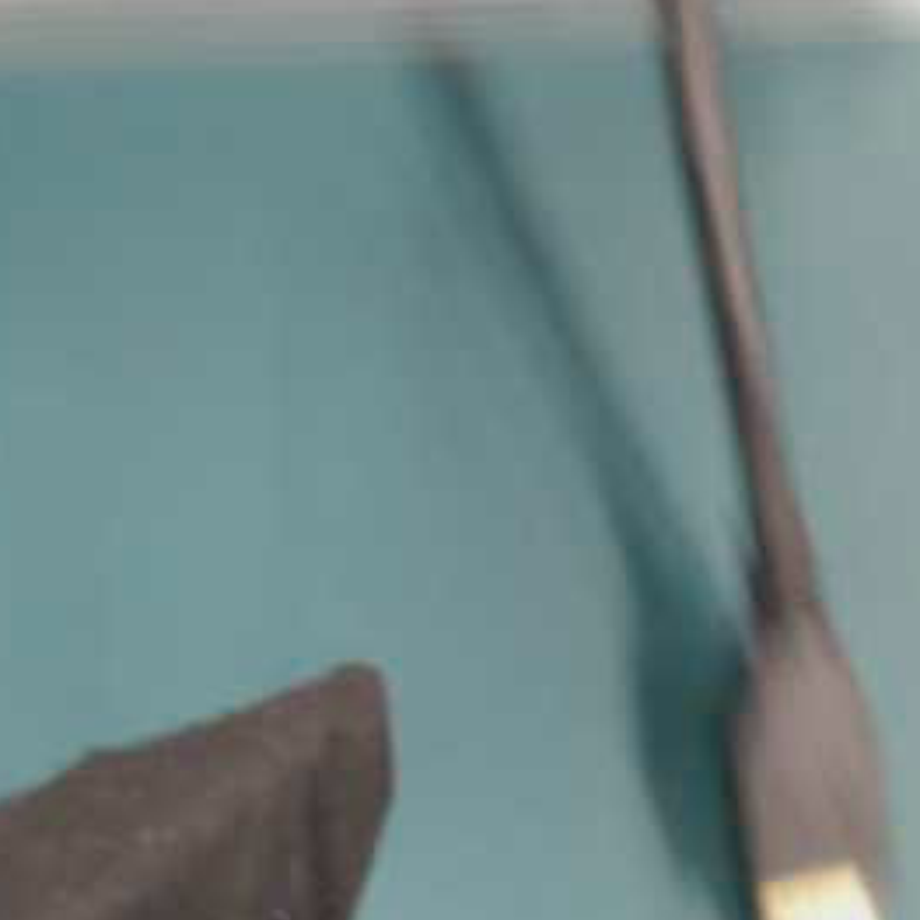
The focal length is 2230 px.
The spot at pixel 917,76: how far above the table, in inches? 0.0 inches
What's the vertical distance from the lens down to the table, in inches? 9.7 inches
